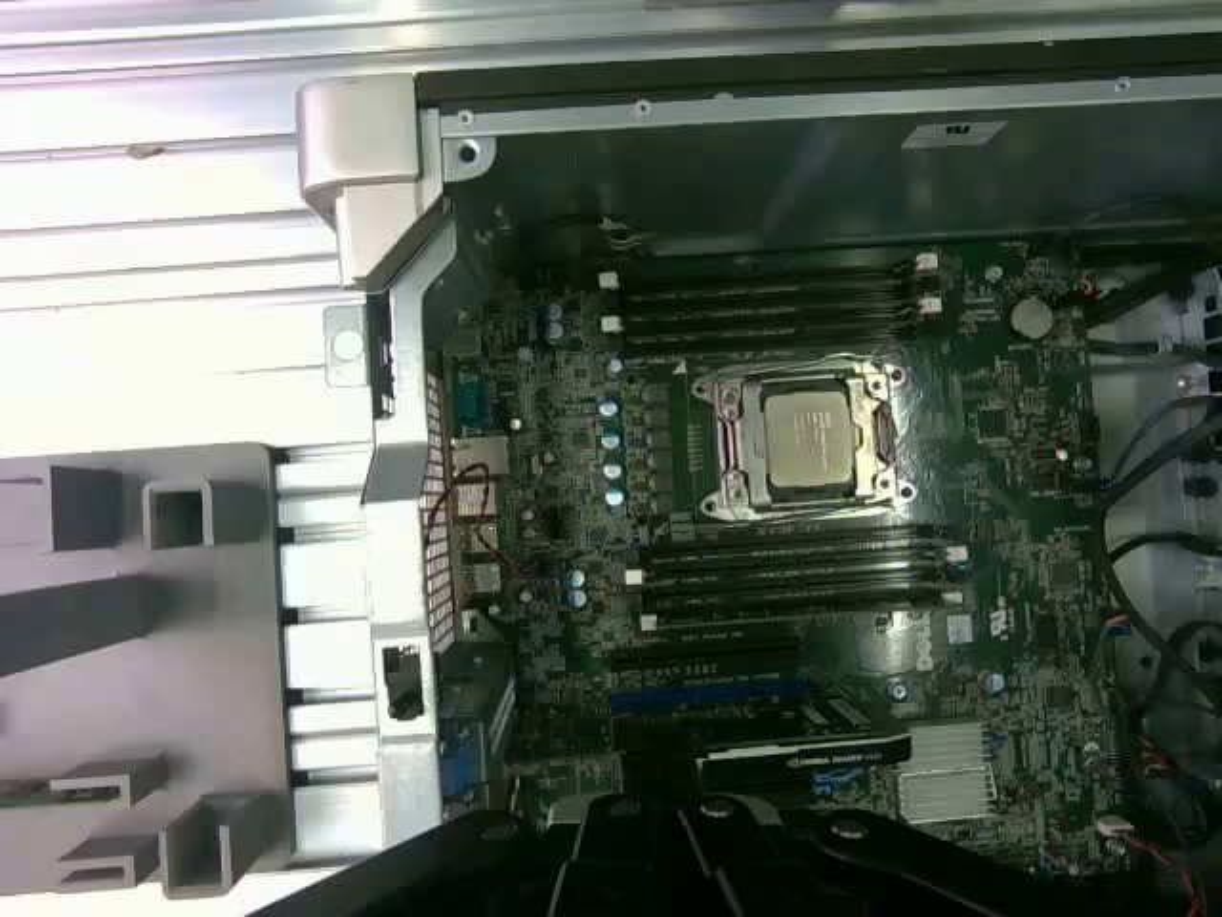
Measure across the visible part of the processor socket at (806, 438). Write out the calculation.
Real span ≈ 8.3 cm
Endpoints: (718, 445), (894, 433)
Span in the image = √((894 - 718)² + (445 - 433)²) = 176 px
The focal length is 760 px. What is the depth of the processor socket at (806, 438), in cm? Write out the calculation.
Distance from the camera = focal length × real span / span in the image = 760 × 8.3 / 176 = 35.8 cm
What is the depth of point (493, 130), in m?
0.212
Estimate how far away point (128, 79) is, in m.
0.378
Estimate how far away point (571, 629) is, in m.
0.355
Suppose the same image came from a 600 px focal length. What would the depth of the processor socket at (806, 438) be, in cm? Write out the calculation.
Distance from the camera = focal length × real span / span in the image = 600 × 8.3 / 176 = 28.3 cm
